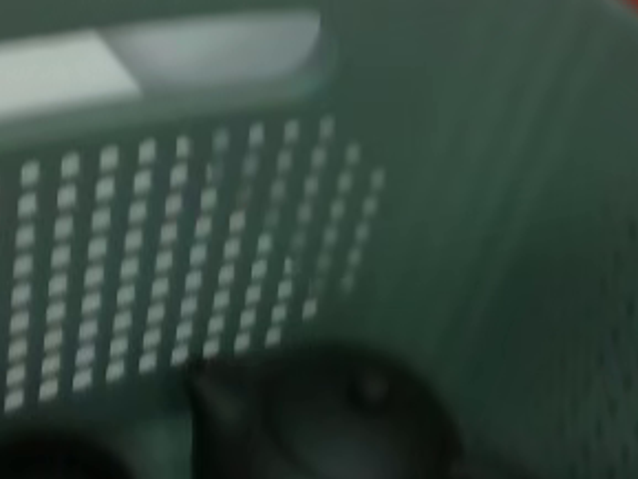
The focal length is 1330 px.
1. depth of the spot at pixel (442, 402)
40.7 centimeters
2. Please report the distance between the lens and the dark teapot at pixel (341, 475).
36.9 centimeters
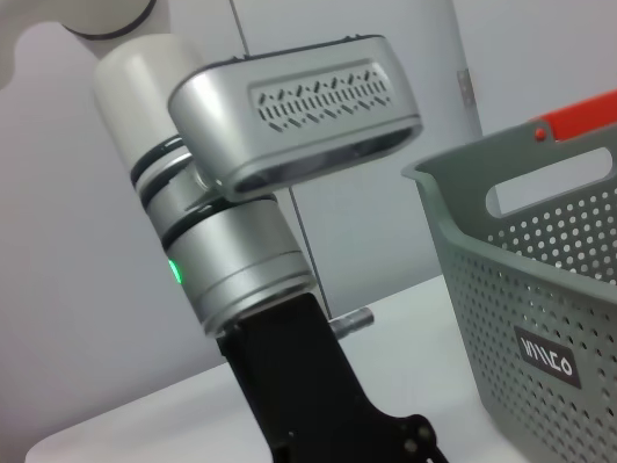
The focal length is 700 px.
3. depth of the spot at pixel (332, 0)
82.7 centimeters
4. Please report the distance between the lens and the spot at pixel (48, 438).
81.0 centimeters
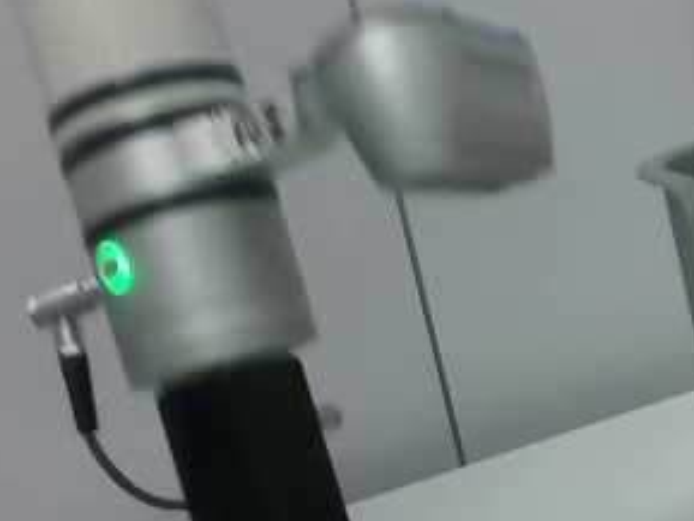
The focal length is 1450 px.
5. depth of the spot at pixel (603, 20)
86.2 centimeters
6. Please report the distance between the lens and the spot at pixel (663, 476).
75.5 centimeters
